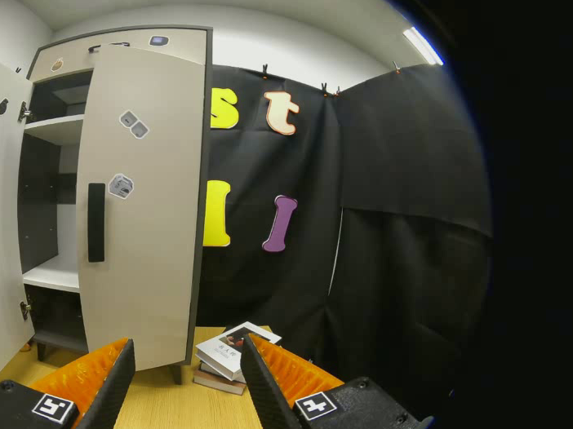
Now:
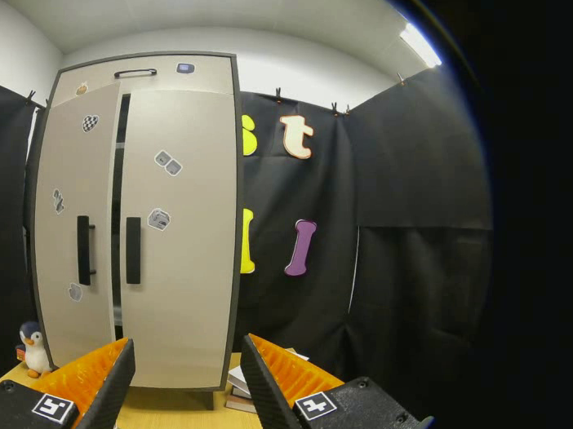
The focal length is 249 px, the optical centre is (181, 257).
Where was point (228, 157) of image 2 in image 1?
[195, 125]
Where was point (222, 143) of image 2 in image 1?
[190, 112]
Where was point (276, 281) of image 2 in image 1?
[252, 257]
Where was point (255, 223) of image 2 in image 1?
[233, 195]
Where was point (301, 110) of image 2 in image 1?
[288, 87]
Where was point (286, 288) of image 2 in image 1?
[264, 265]
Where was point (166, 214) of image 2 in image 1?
[129, 180]
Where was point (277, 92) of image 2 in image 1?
[263, 68]
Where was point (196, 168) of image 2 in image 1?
[163, 132]
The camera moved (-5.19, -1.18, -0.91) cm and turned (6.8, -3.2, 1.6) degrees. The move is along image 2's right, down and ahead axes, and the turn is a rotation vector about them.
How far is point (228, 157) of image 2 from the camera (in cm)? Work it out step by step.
Match in image 1: (195, 125)
Lens distortion: too large to triangulate
Depth ≈ 46.6 cm
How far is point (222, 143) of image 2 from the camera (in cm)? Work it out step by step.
Match in image 1: (190, 112)
Lens distortion: too large to triangulate
Depth ≈ 46.0 cm
